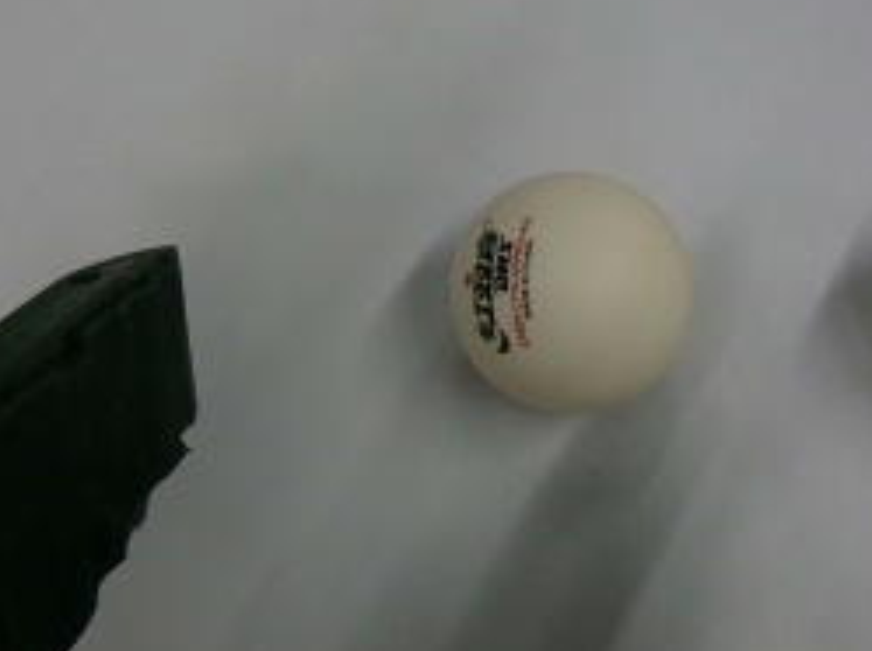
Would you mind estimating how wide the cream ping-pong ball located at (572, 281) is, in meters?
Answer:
Best guess: 0.038 meters.
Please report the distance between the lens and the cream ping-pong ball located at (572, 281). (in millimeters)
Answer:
Roughly 110 millimeters from the viewpoint.
